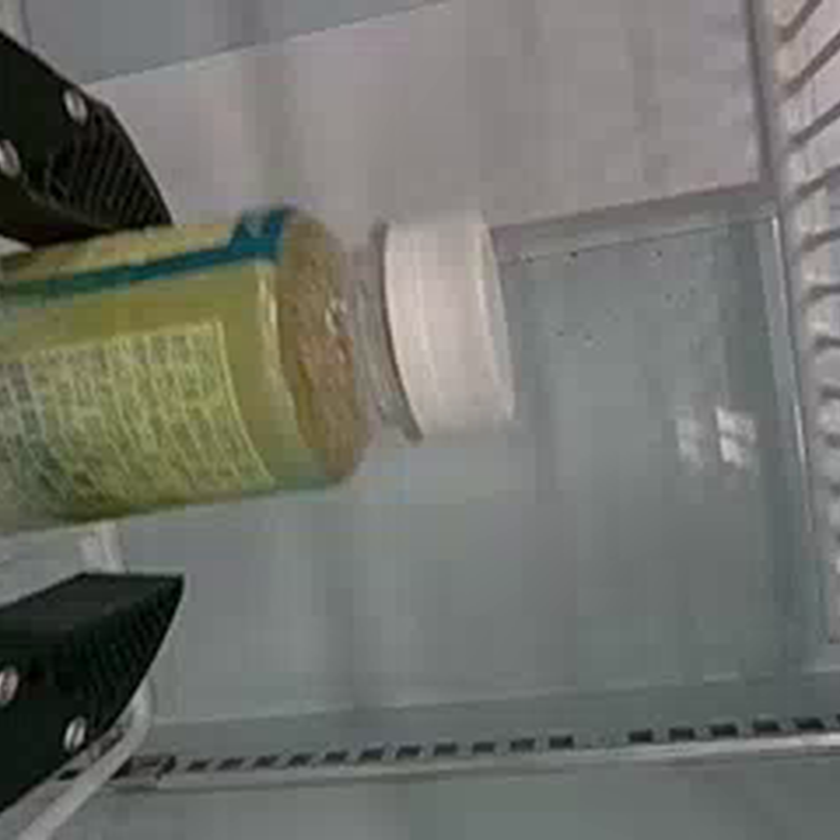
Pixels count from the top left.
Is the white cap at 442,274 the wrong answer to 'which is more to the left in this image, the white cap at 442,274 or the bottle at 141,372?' yes
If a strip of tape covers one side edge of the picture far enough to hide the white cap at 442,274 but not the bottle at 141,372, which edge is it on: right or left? right
